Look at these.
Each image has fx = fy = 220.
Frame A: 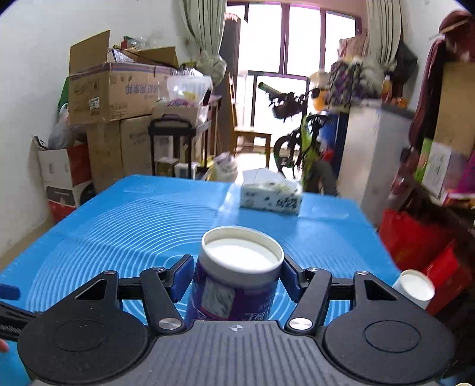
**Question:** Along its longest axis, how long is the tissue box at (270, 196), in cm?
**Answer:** 13

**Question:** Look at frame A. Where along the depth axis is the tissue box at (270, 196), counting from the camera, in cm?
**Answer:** 47

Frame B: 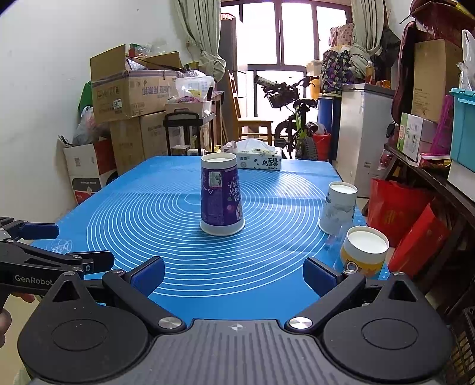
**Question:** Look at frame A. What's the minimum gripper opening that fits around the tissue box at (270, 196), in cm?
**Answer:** 9

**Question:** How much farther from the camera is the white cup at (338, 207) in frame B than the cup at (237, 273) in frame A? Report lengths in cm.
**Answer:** 22

